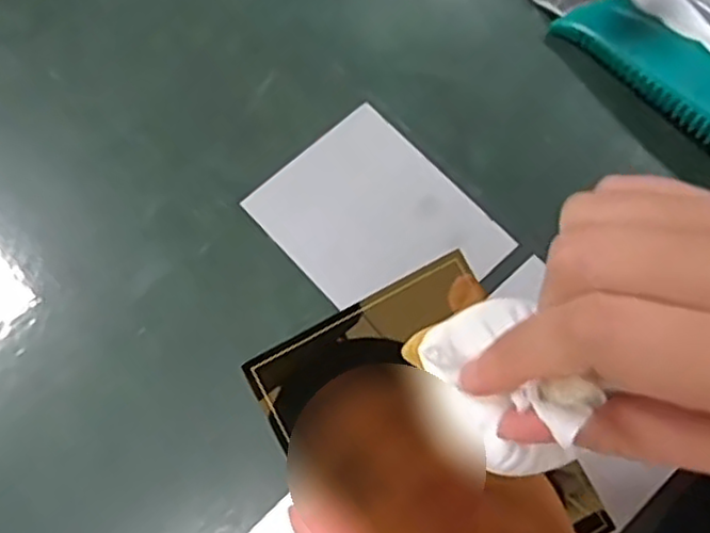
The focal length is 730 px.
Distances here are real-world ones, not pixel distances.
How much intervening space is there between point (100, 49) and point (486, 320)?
23.9cm

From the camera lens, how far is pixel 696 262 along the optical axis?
0.596 ft

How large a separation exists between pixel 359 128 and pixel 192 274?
0.105 m

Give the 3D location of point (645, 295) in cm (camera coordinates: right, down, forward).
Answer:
(7.0, 0.7, 18.1)

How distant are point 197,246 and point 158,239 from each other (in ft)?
0.059

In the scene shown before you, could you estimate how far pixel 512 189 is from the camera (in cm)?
33.8

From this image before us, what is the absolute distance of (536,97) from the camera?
1.153 feet

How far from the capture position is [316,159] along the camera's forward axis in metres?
0.342

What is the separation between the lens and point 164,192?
0.328 metres

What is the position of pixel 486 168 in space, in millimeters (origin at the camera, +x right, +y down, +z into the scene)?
(61, -46, 341)

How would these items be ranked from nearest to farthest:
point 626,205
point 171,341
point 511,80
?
point 626,205
point 171,341
point 511,80

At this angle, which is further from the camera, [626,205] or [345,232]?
[345,232]

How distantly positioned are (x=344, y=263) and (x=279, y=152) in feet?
0.206

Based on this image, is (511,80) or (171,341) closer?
(171,341)

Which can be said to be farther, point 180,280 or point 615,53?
point 615,53

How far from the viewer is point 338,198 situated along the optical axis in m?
0.337

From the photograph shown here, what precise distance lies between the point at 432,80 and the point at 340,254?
98 millimetres

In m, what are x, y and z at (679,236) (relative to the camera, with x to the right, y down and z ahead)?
(0.081, -0.008, 0.188)

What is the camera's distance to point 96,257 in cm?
31.6

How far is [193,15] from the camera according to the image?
35.7 cm

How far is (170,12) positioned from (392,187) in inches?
5.67

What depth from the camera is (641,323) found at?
0.582 ft

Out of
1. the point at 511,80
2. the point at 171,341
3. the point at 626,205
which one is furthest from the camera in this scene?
the point at 511,80
